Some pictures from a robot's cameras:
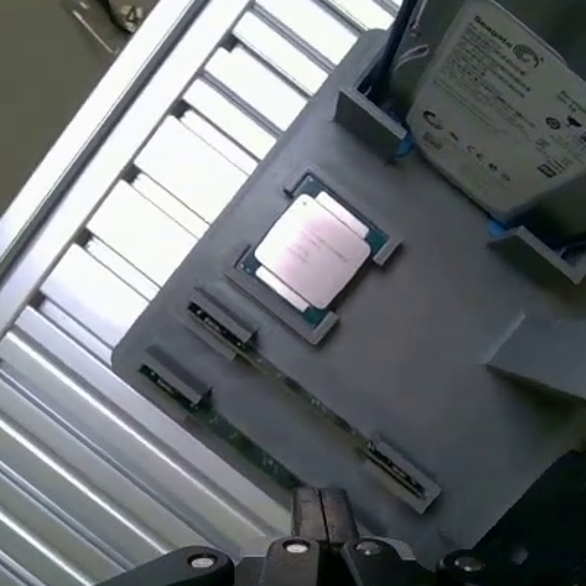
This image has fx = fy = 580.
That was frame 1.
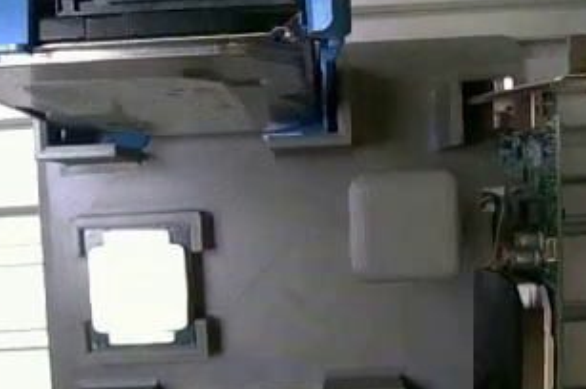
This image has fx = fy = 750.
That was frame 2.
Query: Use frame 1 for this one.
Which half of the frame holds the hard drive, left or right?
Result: Right.
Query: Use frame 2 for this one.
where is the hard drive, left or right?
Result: Left.
